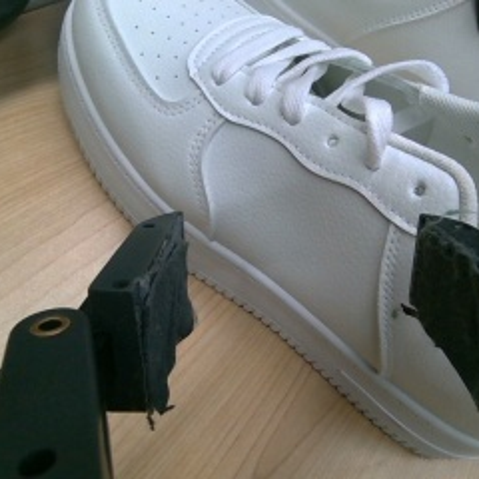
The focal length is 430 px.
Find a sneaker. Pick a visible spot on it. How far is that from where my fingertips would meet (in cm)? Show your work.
Where the fingertips would meet: at (296, 247), depth ≈ 11.2 cm
Sneaker: at (246, 128), depth ≈ 15.2 cm
Ahead = object depth - fingertip depth = 15.2 - 11.2 = 4.0 cm
Right of the fingertips ≈ -1.4 cm
Down from the fingertips ≈ -4.1 cm
Total distance = √(ahead² + right² + down²) = √(4.0² + (-1.4)² + (-4.1)²) = 5.9 cm
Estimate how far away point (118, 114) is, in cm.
16.8
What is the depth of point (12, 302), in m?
0.164
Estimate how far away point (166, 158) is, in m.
0.163
